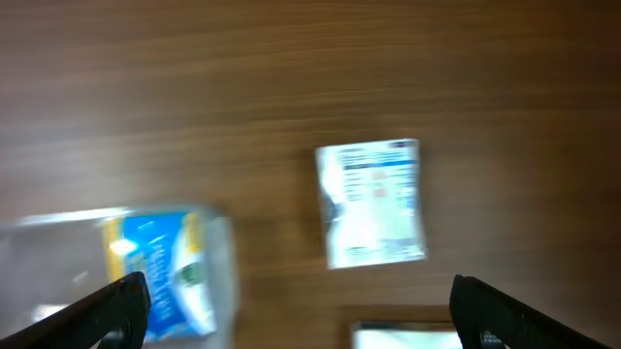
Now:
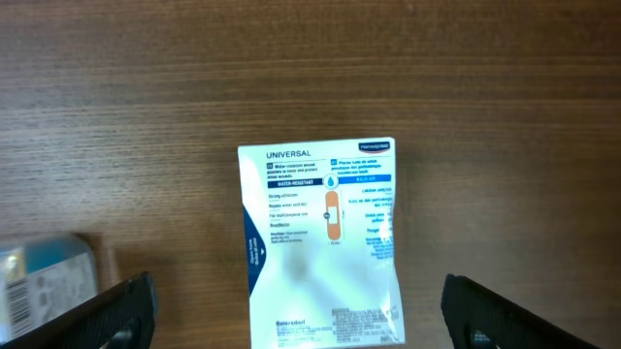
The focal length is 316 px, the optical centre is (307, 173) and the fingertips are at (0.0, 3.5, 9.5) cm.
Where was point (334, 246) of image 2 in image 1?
[381, 201]
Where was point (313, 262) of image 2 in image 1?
[368, 211]
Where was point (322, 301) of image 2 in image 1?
[373, 234]
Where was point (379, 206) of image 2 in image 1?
[406, 178]
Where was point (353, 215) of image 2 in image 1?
[390, 184]
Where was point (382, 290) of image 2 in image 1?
[409, 227]
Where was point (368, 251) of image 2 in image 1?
[401, 204]
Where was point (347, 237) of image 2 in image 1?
[387, 196]
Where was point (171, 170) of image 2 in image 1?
[269, 163]
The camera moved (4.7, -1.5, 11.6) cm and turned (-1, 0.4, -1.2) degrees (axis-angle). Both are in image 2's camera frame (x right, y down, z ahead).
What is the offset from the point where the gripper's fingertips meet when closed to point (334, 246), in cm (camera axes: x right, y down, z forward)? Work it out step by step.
In image 1: (381, 201)
Lens distortion: small
Without the rotation = (381, 201) rotated by (1, -0.4, 1.2) degrees = (378, 197)
Disparity in y = 197 − 246 = -49 px
Pixels from centre = 197 − 173 = 24 px
Depth = (focal length × move down − pixels from centre × move ahead) / disparity = (316 × (-1.5) − 24 × 11.6) / (-49) = (-474 − 278.4) / (-49) = -752.4 / (-49) = 15.4 cm
Right of the camera = (x − centre x) × depth / focal length = (334 − 307) × 15.4 / 316 = 1.3 cm
Down from the camera = (y − centre y) × depth / focal length = (246 − 173) × 15.4 / 316 = 3.6 cm
Offset = (right, down, depth) − fingertips = (1.3, 3.6, 15.4) − (0.0, 3.5, 9.5) = (1.3, 0.1, 5.9) cm
Between the fingers? no
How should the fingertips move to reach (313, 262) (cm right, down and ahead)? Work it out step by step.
In image 1: (368, 211)
Lens distortion: small
Without the rotation = (368, 211) rotated by (1, -0.4, 1.2) degrees = (365, 207)
Disparity in y = 207 − 262 = -55 px
Pixels from centre = 207 − 173 = 34 px
Depth = (focal length × move down − pixels from centre × move ahead) / disparity = (316 × (-1.5) − 34 × 11.6) / (-55) = (-474 − 394.4) / (-55) = -868.4 / (-55) = 15.8 cm
Right of the camera = (x − centre x) × depth / focal length = (313 − 307) × 15.8 / 316 = 0.3 cm
Down from the camera = (y − centre y) × depth / focal length = (262 − 173) × 15.8 / 316 = 4.5 cm
Offset = (right, down, depth) − fingertips = (0.3, 4.5, 15.8) − (0.0, 3.5, 9.5) = (0.3, 1.0, 6.3) cm
Between the fingers? no
